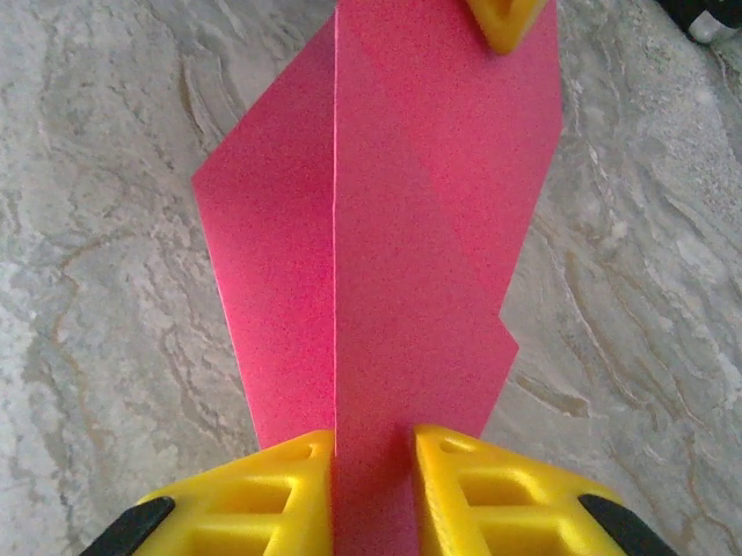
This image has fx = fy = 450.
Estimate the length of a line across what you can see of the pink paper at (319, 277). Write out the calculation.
True size ≈ 8.4 cm
Edge pixels: (217, 277), (509, 277)
Size in the image = 509 - 217 = 292 px
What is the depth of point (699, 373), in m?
0.150
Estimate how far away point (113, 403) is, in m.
0.098
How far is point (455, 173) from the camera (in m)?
0.117
